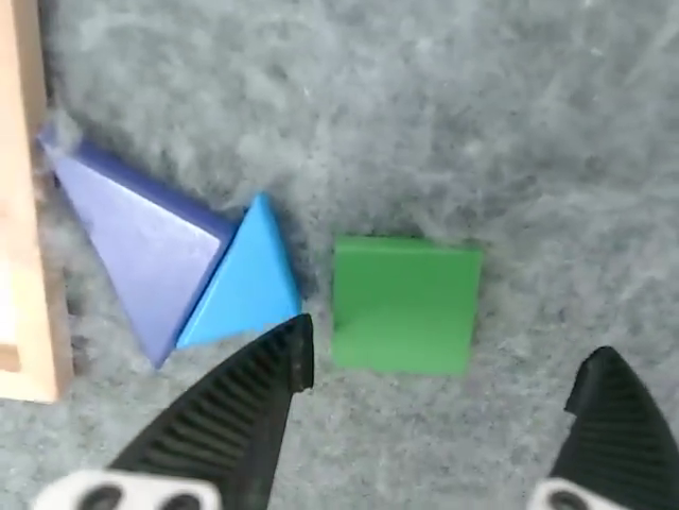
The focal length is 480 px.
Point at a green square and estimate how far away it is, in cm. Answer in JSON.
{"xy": [403, 304], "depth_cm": 12.4}
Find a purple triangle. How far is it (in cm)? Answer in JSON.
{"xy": [139, 245], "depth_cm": 11.9}
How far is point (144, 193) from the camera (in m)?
0.12
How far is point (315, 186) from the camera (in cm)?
12.1
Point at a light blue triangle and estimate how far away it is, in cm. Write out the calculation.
Pixel: (245, 286)
Edge pixels: (217, 269), (298, 313)
Size in pixels = √((298 - 217)² + (313 - 269)²) = 92 px
Physical size ≈ 2.4 cm
Depth = focal length × physical size / size in pixels = 480 × 2.4 / 92 = 12.5 cm
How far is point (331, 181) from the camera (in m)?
0.12
